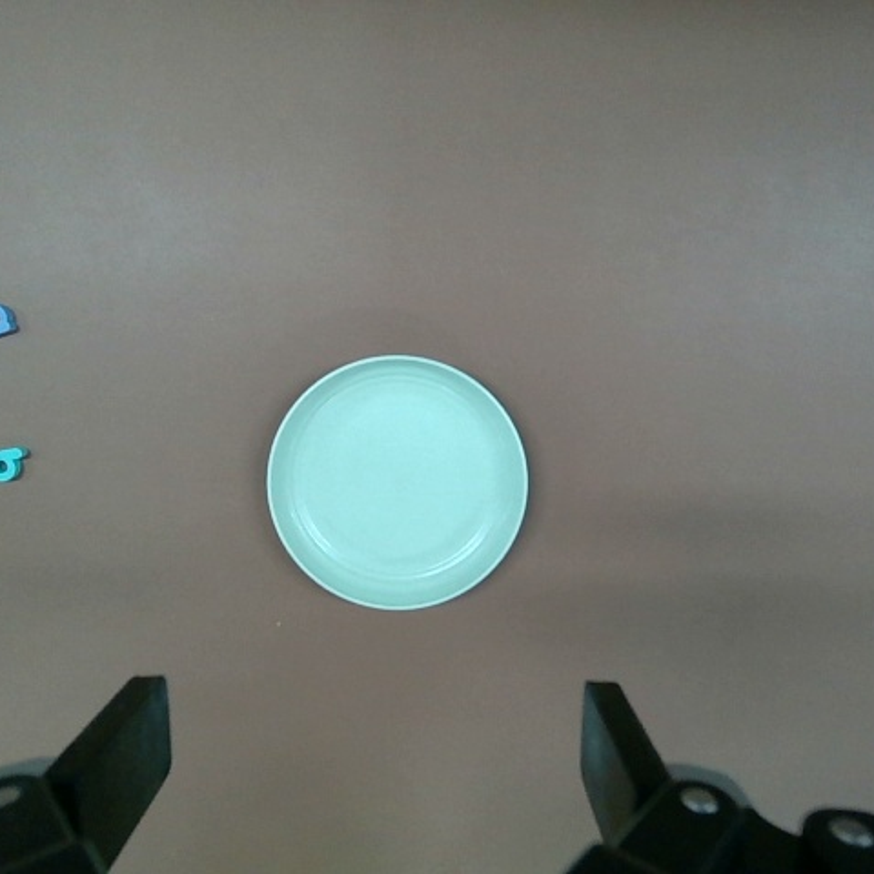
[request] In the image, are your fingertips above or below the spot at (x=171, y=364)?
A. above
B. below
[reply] B. below
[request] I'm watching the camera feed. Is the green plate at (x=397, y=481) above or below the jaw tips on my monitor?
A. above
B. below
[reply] A. above
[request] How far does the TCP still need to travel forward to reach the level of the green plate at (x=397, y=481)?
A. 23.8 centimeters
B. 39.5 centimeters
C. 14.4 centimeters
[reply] B. 39.5 centimeters
